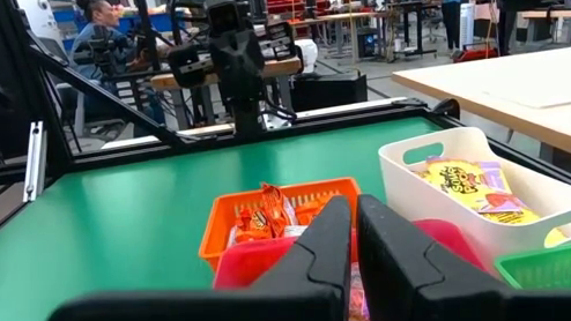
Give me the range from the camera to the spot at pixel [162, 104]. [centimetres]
221.5 cm.
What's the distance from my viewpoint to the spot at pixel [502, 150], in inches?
20.6 in.
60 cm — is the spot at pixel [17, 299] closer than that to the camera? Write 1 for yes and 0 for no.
1
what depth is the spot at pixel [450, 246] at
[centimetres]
28.3 cm.
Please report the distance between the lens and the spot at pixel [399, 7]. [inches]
179.7 in.
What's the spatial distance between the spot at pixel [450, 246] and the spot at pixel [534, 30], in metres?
4.013 m.
